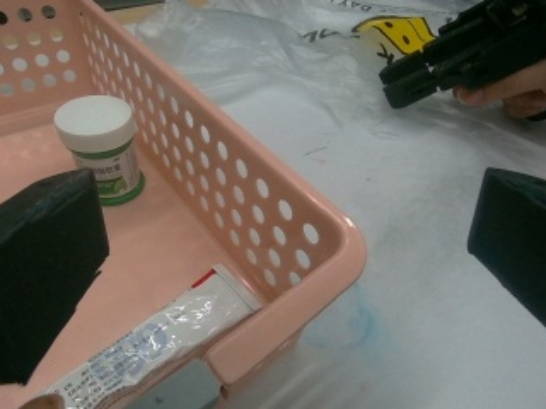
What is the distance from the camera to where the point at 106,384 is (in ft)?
0.48

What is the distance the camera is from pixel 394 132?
0.32 meters

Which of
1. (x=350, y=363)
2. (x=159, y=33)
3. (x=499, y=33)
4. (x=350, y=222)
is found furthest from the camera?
(x=159, y=33)

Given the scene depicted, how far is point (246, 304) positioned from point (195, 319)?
0.087 ft

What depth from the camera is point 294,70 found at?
371 millimetres

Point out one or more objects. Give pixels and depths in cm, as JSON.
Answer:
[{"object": "tube", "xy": [156, 336], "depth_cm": 16.2}, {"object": "jar", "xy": [99, 145], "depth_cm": 19.6}]

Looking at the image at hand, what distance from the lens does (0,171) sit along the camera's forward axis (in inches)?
9.52

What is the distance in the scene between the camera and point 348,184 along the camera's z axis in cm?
26.7

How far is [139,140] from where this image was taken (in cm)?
26.0

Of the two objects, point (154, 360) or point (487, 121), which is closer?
point (154, 360)

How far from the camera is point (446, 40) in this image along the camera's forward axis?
31.0 cm

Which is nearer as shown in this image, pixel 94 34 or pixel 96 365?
pixel 96 365

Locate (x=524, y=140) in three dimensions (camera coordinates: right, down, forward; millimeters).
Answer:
(223, -57, 328)

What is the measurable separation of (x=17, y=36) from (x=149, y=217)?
165 millimetres

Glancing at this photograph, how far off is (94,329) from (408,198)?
0.21 m

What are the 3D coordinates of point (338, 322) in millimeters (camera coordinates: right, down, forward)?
(34, 62, 192)

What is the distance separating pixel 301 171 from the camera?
27.4 cm

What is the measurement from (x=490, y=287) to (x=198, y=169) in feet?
0.60
